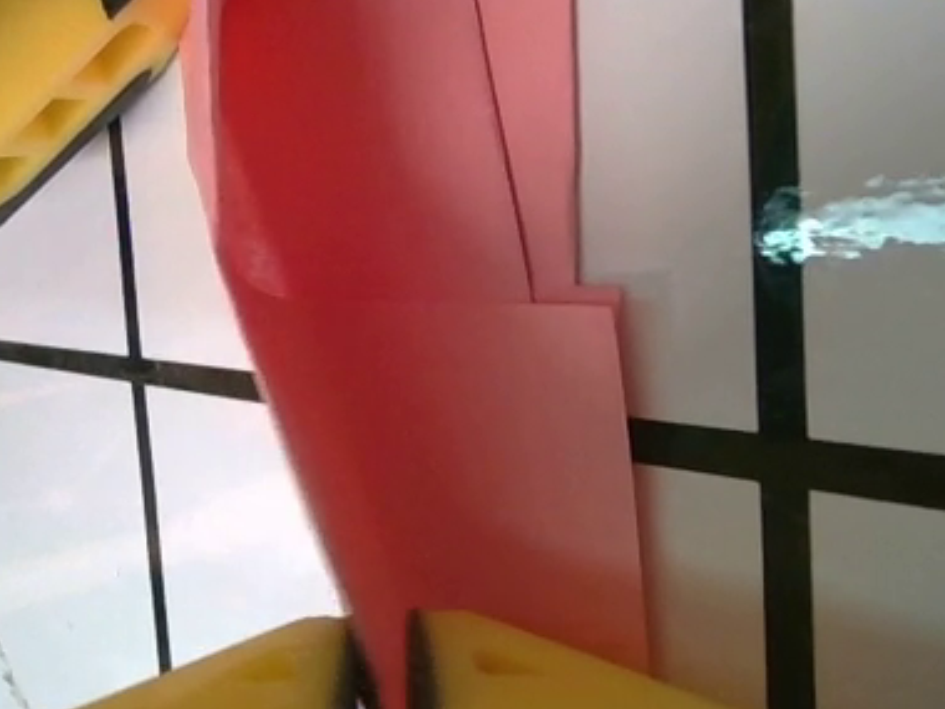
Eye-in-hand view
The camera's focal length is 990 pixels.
- Ignoring left-right and up-down, how far ahead of the fingers along the tool axis is the folded pink paper located at column 391, row 267, in centimeters? Format: JSON
- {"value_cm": 2.2}
- The folded pink paper located at column 391, row 267 relative to the end effector axis, up/down, as seen from the wrist camera, in centimeters? Format: JSON Positive means up.
- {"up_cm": 3.1}
